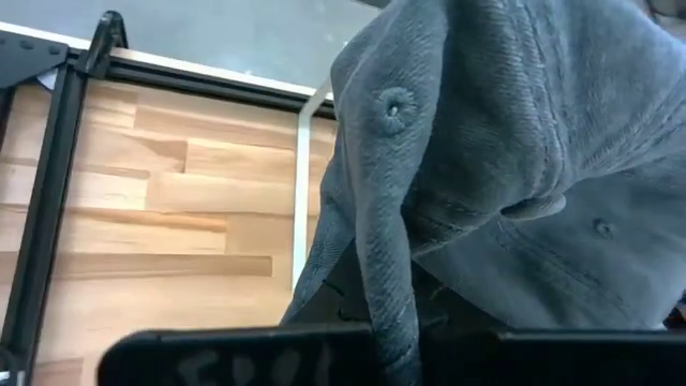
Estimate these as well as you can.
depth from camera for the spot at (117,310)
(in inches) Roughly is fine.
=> 13
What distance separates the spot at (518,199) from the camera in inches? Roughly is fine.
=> 4
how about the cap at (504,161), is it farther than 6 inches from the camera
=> nope
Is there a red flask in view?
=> No, there isn't one.
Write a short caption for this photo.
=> Blue-grey fabric over a wooden worktop
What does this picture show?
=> A crumpled blue-grey fabric item that looks like a cap is held up close to the camera above a wooden surface with a black metal frame.
